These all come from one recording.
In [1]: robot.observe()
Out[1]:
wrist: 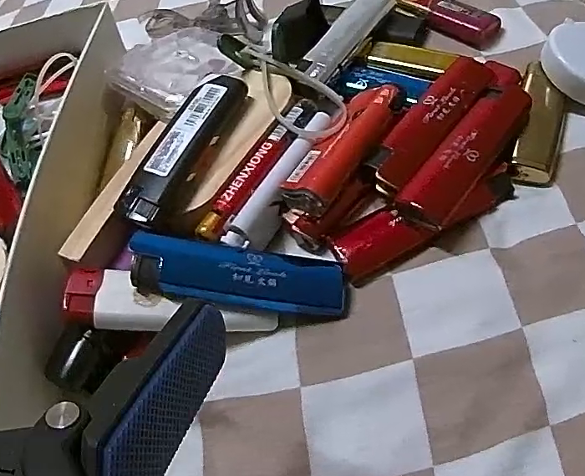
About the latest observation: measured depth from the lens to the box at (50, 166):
20.2 centimetres
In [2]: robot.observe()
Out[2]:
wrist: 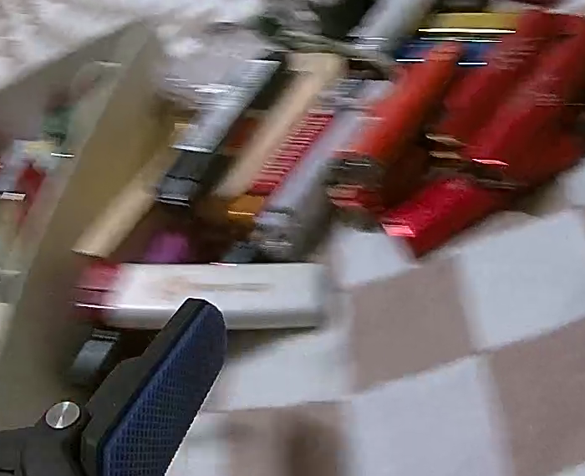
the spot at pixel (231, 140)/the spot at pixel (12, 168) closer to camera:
The spot at pixel (231, 140)
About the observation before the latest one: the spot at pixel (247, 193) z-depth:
20.9 centimetres
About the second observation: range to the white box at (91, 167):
20.3 centimetres
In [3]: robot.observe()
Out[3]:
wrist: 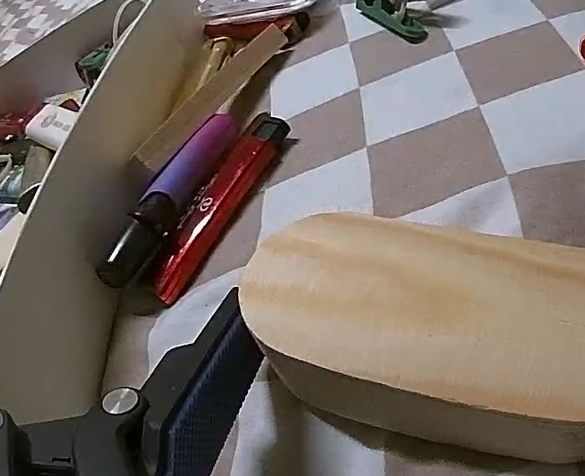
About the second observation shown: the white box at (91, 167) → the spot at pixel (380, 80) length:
12.5 centimetres
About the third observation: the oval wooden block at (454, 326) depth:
8.5 centimetres
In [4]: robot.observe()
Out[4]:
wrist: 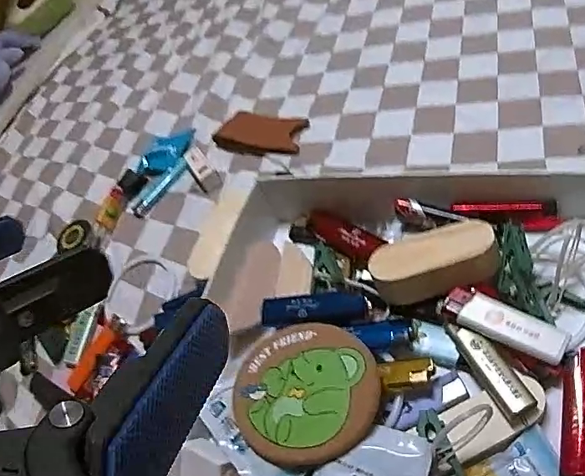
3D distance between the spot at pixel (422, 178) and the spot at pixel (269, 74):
32.1 centimetres
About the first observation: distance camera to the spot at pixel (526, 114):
20.4 centimetres
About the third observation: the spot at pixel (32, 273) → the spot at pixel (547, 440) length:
14.3 centimetres
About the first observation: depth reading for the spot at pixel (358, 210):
21.1 centimetres
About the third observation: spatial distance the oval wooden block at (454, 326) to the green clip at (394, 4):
17.0 centimetres
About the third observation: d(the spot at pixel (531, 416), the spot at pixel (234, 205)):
12.9 centimetres
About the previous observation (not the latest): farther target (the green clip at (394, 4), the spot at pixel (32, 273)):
The green clip at (394, 4)
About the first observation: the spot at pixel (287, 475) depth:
15.7 centimetres
